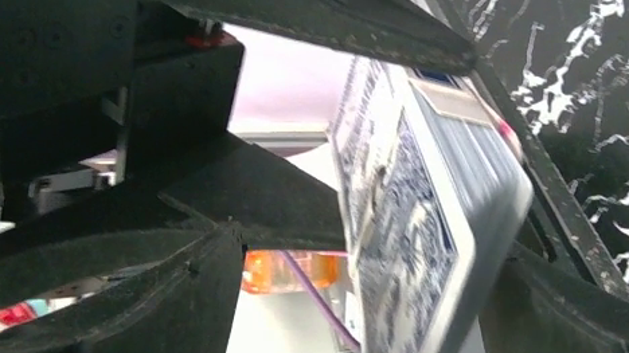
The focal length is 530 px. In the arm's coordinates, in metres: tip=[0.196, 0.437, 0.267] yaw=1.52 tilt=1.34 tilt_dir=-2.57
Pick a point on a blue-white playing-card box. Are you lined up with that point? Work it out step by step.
Blue-white playing-card box: pixel (436, 192)
Where the gripper would land if lowered straight down: (355, 233)
Gap right in the picture ~ 0.055 m
Gap up in the picture ~ 0.012 m
Picture right, in the arm's axes = (cos(yaw), sin(yaw)) = (cos(1.52), sin(1.52)) = (0.051, 0.999)
Picture up, in the arm's axes = (-sin(yaw), cos(yaw)) = (-0.999, 0.051)
Move = gap right * picture right + gap up * picture up = 0.055 * (0.051, 0.999) + 0.012 * (-0.999, 0.051) = (-0.009, 0.056) m
Goal = tip + move = (0.196, 0.437) + (-0.009, 0.056) = (0.187, 0.493) m
Length of the move = sqrt((-0.009)**2 + 0.056**2) = 0.057 m
Lined up (within 0.02 m)? 0.057 >= 0.02, so no
